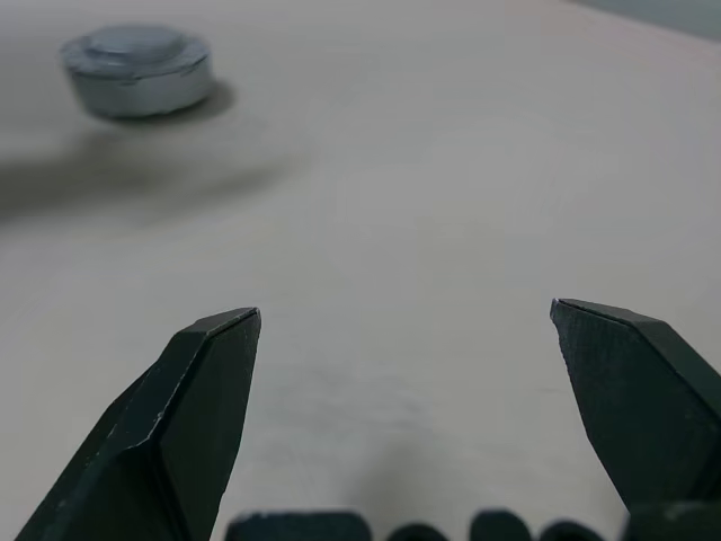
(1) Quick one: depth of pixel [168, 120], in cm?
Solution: I'd say 29 cm.
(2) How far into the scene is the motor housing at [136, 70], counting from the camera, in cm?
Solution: It's 26 cm away.
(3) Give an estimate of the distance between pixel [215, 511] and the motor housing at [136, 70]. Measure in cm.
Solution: About 27 cm.
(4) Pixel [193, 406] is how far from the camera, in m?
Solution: Roughly 0.07 m from the viewpoint.
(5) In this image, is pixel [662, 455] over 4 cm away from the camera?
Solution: Yep
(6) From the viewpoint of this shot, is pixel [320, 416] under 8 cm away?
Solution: Nope
